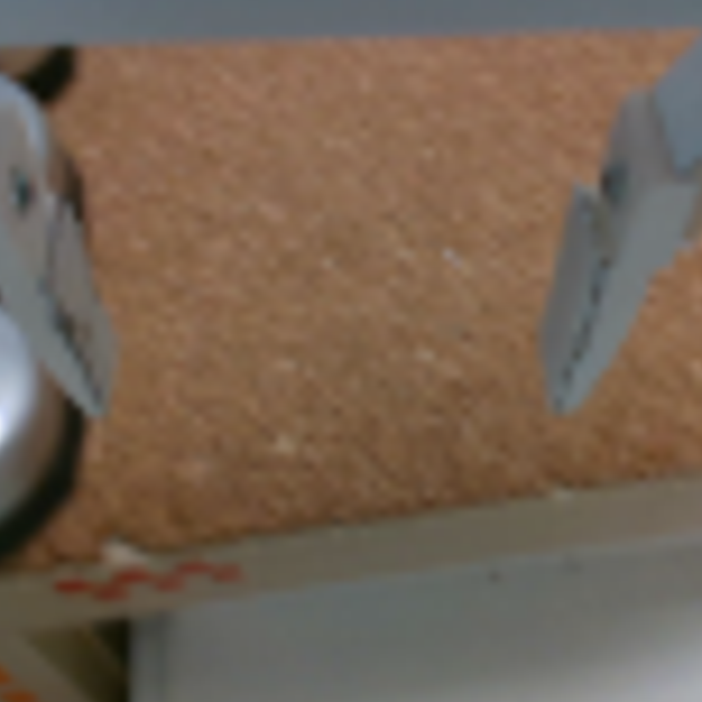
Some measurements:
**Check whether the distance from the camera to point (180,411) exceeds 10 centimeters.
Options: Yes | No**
Yes

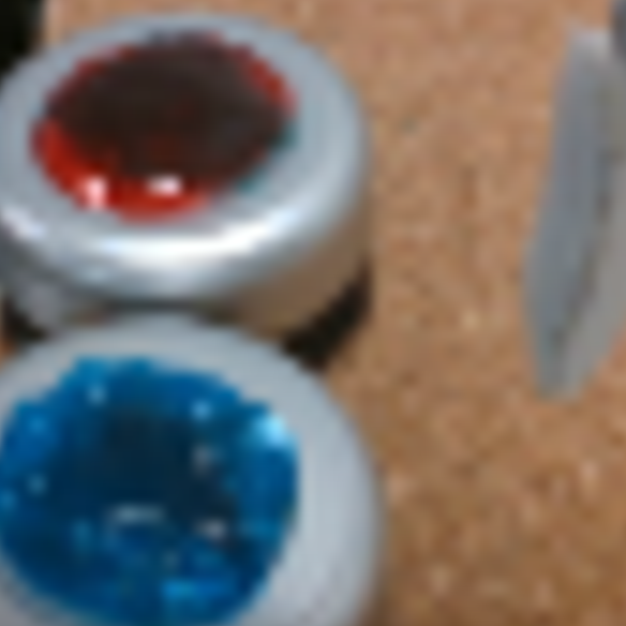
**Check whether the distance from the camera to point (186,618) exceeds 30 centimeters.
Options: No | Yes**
No

